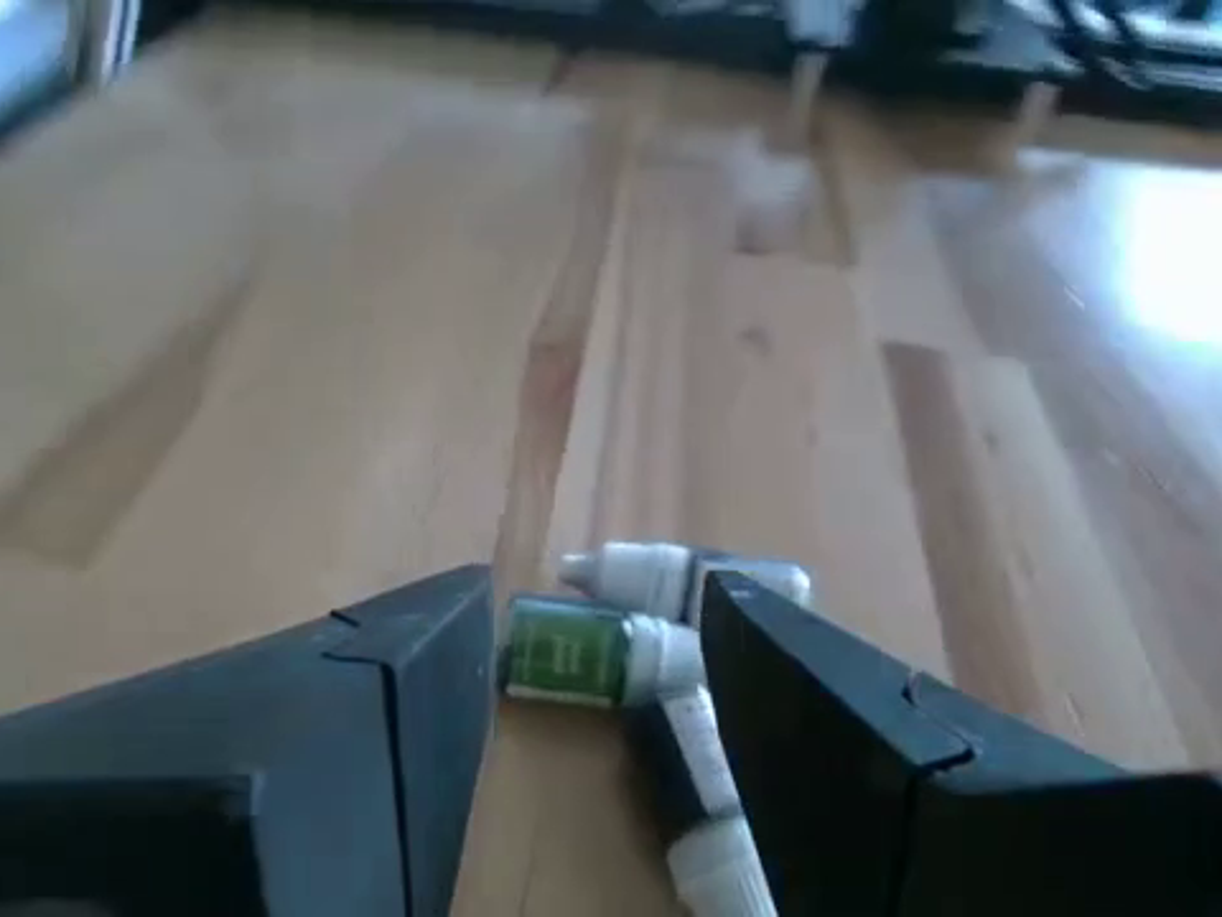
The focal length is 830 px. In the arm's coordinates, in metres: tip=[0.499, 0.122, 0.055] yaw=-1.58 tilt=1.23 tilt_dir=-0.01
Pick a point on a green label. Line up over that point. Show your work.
Green label: pixel (568, 653)
Going straight down, the gripper lands at: (586, 806)
Error right in the picture ≈ -0.003 m
Error up in the picture ≈ 0.022 m
Picture right, in the arm's axes = (cos(yaw), sin(yaw)) = (cos(-1.58), sin(-1.58)) = (-0.009, -1.000)
Picture up, in the arm's axes = (-sin(yaw), cos(yaw)) = (1.000, -0.009)
Move = error right · picture right + error up · picture up = -0.003 · (-0.009, -1.000) + 0.022 · (1.000, -0.009) = (0.022, 0.003) m
Target = tip + move = (0.499, 0.122) + (0.022, 0.003) = (0.521, 0.125) m
Length of the move = √(0.022² + 0.003²) = 0.022 m
Already lined up (within 0.02 m)? 0.022 ≥ 0.02, so no
